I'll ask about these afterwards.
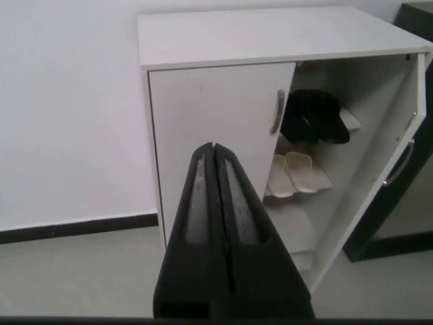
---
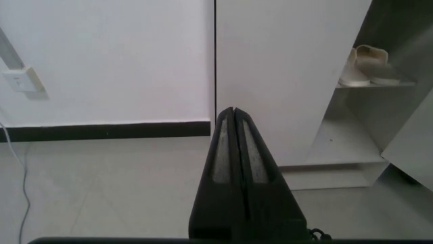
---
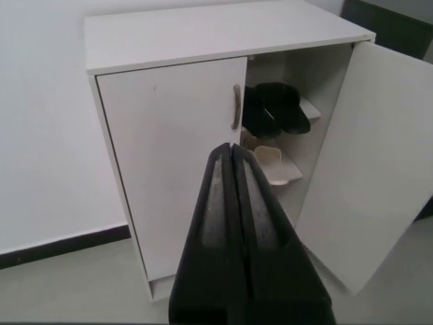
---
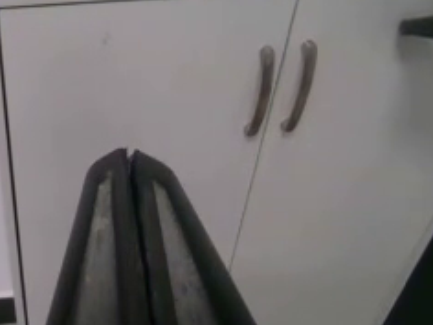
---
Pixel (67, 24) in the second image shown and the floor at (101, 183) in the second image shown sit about 57 centimetres from each other.
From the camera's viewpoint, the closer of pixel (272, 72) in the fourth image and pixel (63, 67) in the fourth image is pixel (63, 67) in the fourth image.
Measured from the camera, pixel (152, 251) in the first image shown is 122 centimetres away.
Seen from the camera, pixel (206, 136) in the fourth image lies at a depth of 68 centimetres.
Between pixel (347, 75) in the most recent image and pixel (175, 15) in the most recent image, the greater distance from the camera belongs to pixel (347, 75) in the most recent image.
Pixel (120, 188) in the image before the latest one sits 66 centimetres from the camera.
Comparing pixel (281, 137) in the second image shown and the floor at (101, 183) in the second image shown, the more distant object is the floor at (101, 183) in the second image shown.
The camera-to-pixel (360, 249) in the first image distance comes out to 118 centimetres.
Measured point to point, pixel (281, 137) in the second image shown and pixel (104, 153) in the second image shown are 74 centimetres apart.
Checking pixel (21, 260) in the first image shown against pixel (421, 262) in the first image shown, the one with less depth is pixel (21, 260) in the first image shown.
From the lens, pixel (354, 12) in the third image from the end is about 41 centimetres away.
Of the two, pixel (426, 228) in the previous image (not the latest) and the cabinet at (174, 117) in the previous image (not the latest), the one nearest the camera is the cabinet at (174, 117) in the previous image (not the latest).
